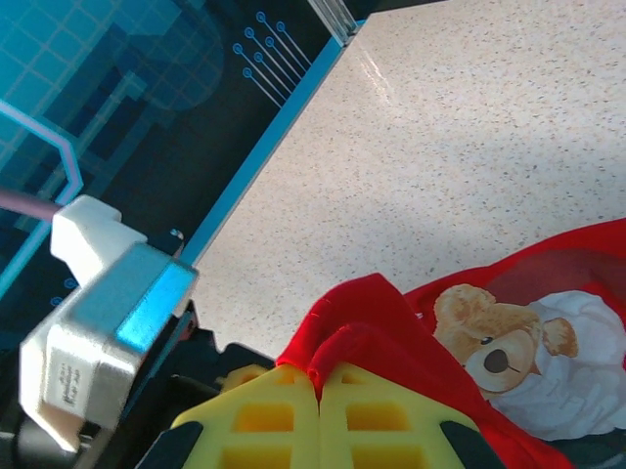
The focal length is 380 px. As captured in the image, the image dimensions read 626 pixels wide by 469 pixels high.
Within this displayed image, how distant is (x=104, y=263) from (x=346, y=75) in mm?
629

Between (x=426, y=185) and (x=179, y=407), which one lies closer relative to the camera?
(x=179, y=407)

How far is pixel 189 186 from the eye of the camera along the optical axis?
2.327 feet

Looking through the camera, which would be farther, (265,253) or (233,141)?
(233,141)

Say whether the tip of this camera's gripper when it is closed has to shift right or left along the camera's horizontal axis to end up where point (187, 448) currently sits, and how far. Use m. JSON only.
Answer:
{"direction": "left", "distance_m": 0.020}

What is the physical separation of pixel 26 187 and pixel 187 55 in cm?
32.4

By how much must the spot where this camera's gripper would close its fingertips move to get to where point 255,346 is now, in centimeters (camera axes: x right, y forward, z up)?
(-7.5, 39.1, -10.2)

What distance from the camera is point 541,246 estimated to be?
31.7 cm

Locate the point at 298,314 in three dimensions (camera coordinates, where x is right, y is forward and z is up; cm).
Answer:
(-1.9, 46.6, -9.2)

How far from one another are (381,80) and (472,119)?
0.644 feet

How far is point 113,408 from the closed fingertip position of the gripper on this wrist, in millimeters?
66

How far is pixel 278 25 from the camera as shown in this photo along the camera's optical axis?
0.714 m

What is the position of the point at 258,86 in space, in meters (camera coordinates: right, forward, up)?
(-0.106, 0.729, 0.290)

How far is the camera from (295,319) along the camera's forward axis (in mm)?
465

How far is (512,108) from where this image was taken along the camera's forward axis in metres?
0.421

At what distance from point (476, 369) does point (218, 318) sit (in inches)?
15.40

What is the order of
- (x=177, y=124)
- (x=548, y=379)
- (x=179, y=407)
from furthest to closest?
(x=177, y=124) > (x=548, y=379) > (x=179, y=407)

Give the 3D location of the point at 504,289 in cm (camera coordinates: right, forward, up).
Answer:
(15.7, 31.4, -4.2)

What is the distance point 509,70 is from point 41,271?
0.729 meters

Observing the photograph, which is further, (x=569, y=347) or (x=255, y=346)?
(x=255, y=346)

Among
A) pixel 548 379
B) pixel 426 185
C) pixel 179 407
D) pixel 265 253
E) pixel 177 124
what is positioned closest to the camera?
pixel 179 407

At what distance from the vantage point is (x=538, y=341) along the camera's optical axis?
0.255 m

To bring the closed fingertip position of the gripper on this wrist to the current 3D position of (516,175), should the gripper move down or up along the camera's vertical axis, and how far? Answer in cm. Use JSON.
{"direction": "up", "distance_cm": 9.8}

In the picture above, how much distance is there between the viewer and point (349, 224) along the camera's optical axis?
1.601 ft

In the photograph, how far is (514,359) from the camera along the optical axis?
25.1 centimetres

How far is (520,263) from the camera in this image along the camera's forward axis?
319mm

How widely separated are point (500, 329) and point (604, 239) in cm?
10.9
